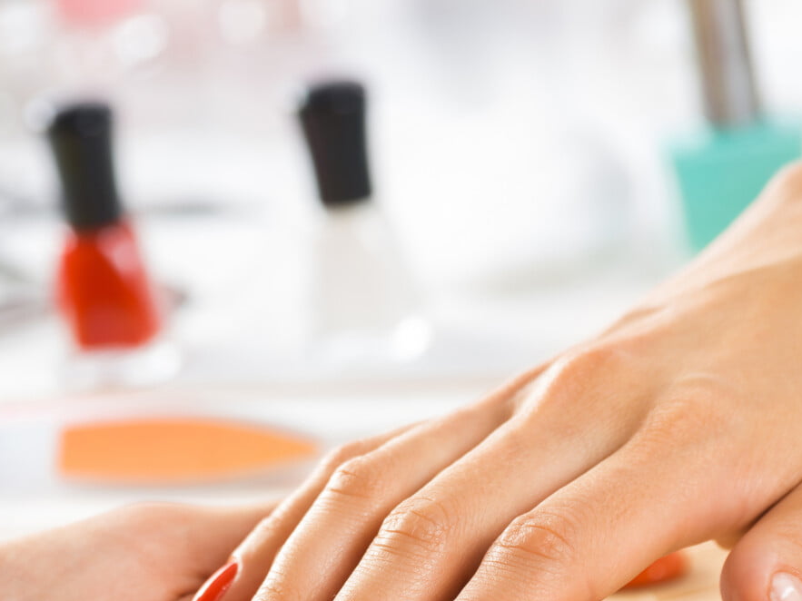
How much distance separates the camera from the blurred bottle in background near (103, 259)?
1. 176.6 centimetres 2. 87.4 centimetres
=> 2
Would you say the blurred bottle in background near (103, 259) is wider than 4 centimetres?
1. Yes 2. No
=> 2
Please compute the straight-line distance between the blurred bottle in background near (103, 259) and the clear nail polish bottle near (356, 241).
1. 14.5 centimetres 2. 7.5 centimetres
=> 2
